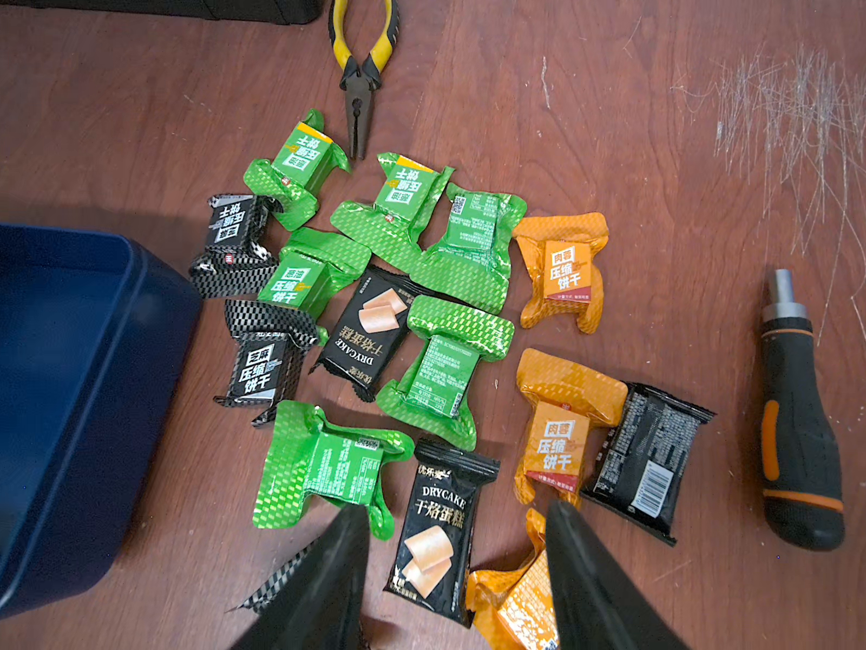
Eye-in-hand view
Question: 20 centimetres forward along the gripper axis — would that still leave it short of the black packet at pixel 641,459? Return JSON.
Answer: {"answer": false}

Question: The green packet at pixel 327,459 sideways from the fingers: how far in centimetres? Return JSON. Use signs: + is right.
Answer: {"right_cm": -8.2}

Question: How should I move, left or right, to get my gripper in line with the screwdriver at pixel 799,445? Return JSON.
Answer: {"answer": "right"}

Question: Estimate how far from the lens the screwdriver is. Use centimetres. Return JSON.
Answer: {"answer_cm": 19.9}

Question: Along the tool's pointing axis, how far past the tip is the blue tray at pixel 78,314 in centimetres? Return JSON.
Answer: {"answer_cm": 17.3}

